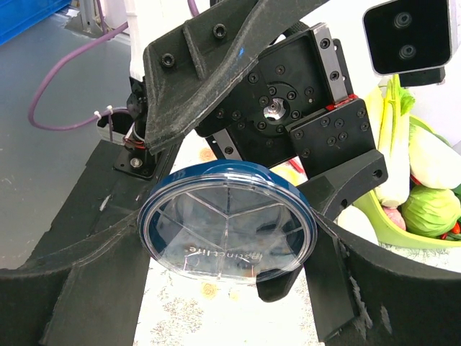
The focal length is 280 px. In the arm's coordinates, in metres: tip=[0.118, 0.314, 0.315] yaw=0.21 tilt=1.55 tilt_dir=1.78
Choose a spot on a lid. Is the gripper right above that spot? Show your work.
Lid: pixel (227, 225)
Going straight down, the gripper lands at: (168, 324)
Error right in the image ≈ -0.008 m, after correcting for the viewing angle (in raw pixels, the point is right of the landing spot)
Error up in the image ≈ -0.024 m, after correcting for the viewing angle (in raw pixels, the point is above the landing spot)
Image right, in the arm's axes = (cos(yaw), sin(yaw)) = (cos(0.21), sin(0.21)) = (0.978, 0.208)
Image up, in the arm's axes = (-sin(yaw), cos(yaw)) = (-0.208, 0.978)
Move = error right * image right + error up * image up = -0.008 * (0.978, 0.208) + (-0.024) * (-0.208, 0.978) = (-0.003, -0.025) m
Goal = tip + move = (0.118, 0.314) + (-0.003, -0.025) = (0.115, 0.289) m
Distance to move = sqrt((-0.003)^2 + (-0.025)^2) = 0.025 m
Lined up (within 0.02 m)? 0.025 >= 0.02, so no
